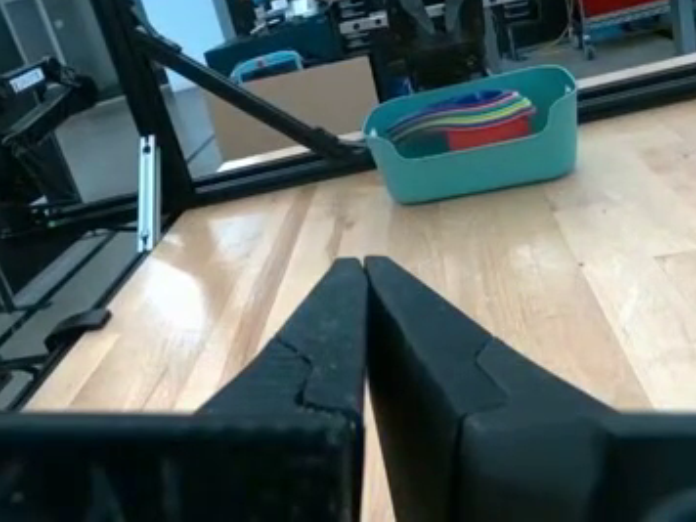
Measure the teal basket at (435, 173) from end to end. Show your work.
Real size ≈ 17.8 cm
Opposite edges: (373, 157), (574, 116)
Size in pixels = √((574 - 373)² + (157 - 116)²) = 205 px
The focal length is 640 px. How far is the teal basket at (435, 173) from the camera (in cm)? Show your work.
Distance = focal length × real size / size in pixels = 640 × 17.8 / 205 = 55.6 cm
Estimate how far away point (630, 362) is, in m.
0.335
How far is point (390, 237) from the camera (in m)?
0.557
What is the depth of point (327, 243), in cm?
58.7
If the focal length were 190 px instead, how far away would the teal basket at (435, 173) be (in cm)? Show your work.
Distance = focal length × real size / size in pixels = 190 × 17.8 / 205 = 16.5 cm
